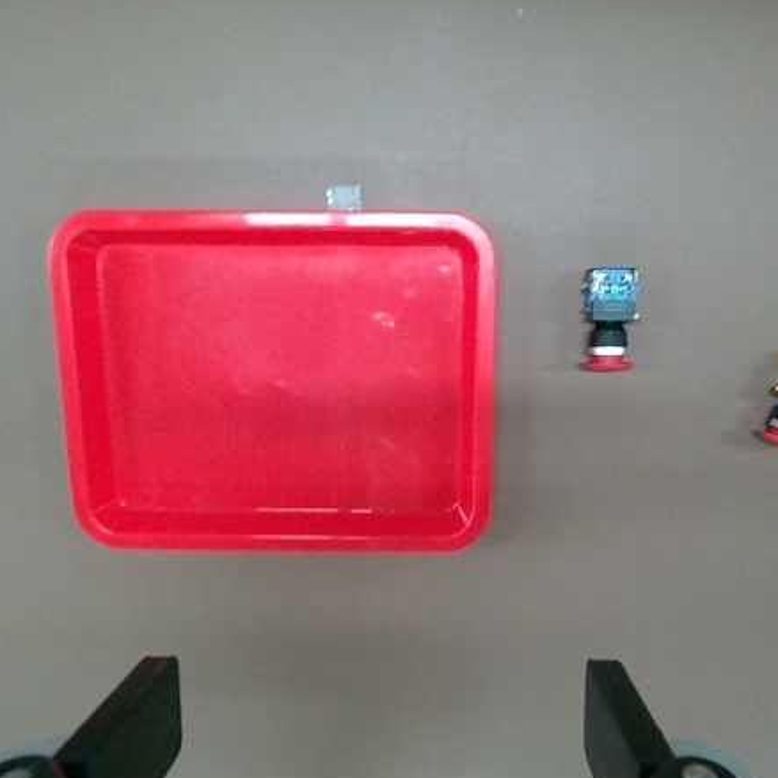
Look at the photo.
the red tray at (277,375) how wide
approximately 33.0 centimeters

